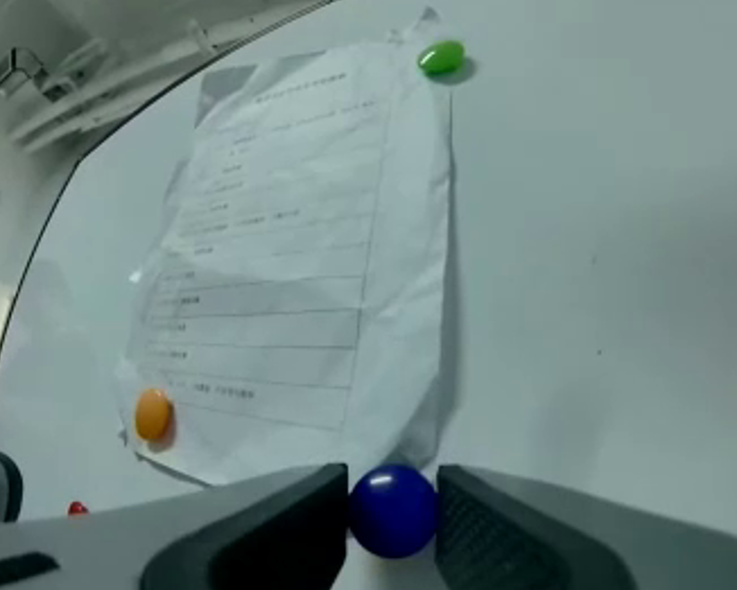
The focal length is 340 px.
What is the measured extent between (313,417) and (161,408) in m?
0.097

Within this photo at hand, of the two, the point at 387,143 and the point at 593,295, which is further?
the point at 387,143

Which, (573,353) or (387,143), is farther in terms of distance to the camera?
(387,143)

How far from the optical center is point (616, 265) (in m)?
0.104

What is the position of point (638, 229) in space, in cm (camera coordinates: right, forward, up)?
(9.9, 10.4, 2.5)

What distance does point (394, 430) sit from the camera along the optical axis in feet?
0.371

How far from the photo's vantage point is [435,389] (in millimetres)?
113

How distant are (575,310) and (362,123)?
6.06 inches

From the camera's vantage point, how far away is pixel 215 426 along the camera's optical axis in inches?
5.93

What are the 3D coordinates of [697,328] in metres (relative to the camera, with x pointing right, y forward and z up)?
(0.107, 0.084, -0.010)

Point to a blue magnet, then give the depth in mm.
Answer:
(396, 514), 102 mm

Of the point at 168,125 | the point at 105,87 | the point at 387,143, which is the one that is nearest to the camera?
the point at 387,143

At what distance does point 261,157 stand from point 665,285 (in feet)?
0.753

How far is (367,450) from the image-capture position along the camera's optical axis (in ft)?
0.375

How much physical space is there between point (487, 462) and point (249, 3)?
2.727 m

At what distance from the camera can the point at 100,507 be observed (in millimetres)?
169

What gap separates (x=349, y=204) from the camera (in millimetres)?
167

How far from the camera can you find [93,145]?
55.9 centimetres
